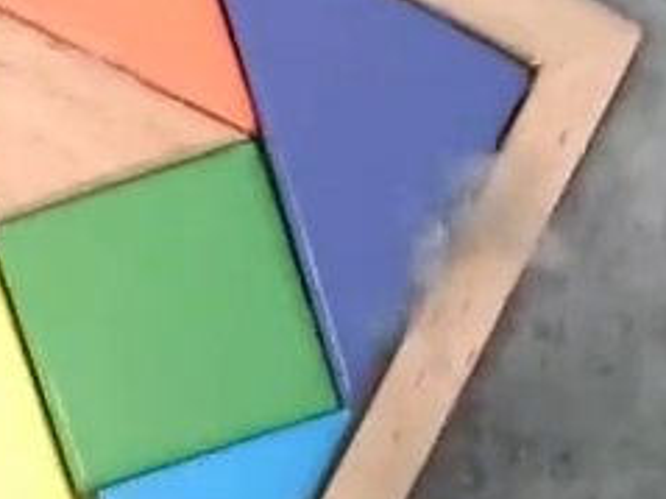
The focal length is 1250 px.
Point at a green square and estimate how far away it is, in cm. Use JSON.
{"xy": [157, 285], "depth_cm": 16.2}
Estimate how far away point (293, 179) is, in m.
0.16
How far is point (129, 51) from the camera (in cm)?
16.5
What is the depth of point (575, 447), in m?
0.17
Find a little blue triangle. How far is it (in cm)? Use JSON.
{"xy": [246, 494], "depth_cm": 16.2}
